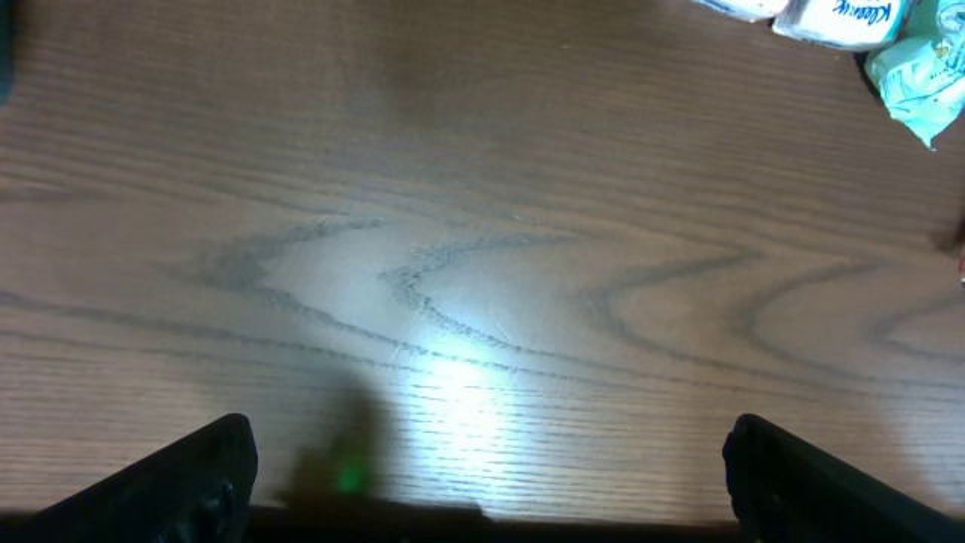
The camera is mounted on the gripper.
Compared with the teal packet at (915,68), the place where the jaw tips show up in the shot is lower.
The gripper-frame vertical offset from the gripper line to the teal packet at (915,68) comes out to 57 millimetres up.
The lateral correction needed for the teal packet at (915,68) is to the right.
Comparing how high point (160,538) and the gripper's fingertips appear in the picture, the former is lower.
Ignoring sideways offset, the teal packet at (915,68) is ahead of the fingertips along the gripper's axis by 196 millimetres.
